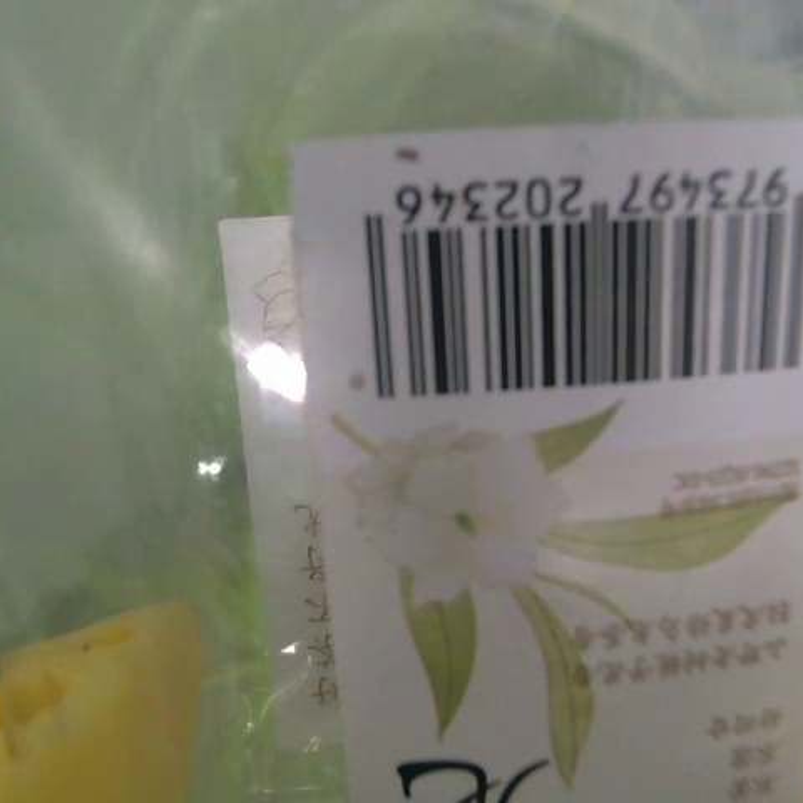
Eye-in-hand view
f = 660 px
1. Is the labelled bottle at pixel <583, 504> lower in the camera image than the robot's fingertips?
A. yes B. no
B.
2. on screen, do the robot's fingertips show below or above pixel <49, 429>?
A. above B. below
B.
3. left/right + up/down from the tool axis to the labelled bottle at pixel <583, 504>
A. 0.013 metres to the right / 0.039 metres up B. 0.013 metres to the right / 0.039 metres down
A.
